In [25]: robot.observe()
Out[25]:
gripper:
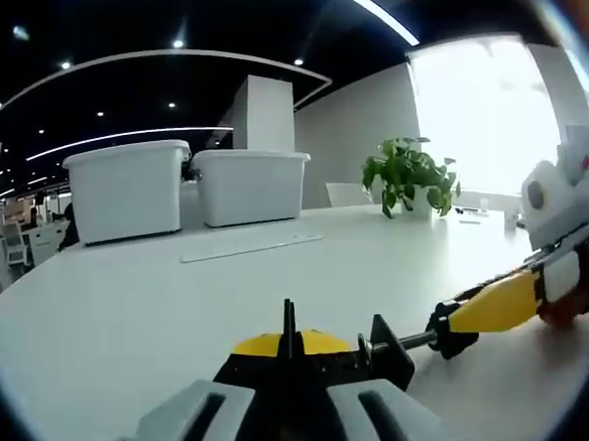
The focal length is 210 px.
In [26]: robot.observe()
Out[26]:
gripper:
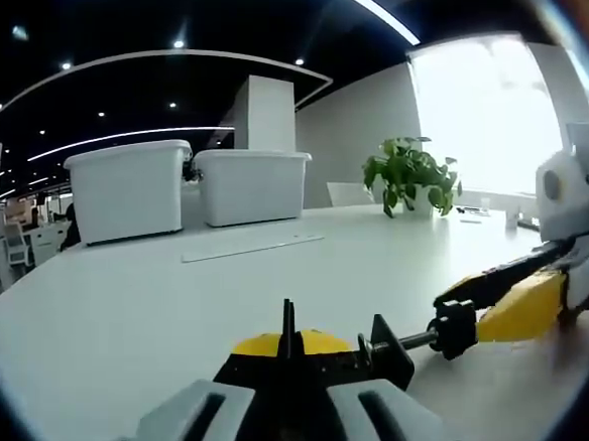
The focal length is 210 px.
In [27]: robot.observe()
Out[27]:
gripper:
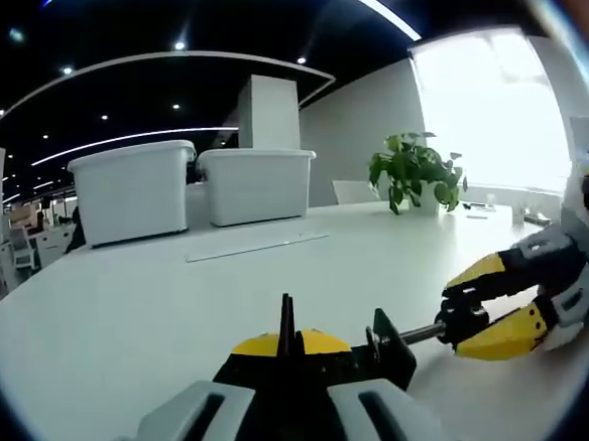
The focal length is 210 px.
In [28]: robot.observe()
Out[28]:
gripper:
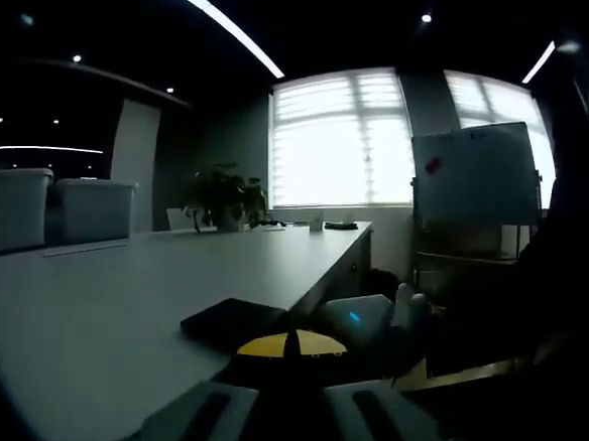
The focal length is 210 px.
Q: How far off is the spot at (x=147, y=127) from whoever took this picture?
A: approx. 94.3 inches
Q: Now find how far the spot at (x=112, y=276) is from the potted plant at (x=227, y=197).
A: approx. 27.7 inches
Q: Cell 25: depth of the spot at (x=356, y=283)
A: approx. 9.1 inches
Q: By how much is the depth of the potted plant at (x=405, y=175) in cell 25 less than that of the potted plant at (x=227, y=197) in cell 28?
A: 7.3 inches
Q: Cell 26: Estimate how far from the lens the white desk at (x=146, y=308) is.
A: approx. 6.6 inches
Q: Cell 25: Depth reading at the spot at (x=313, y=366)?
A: approx. 2.7 inches
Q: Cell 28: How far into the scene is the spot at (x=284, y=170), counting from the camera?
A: approx. 93.4 inches
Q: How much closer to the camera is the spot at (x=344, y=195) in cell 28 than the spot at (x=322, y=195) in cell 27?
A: 72.9 inches
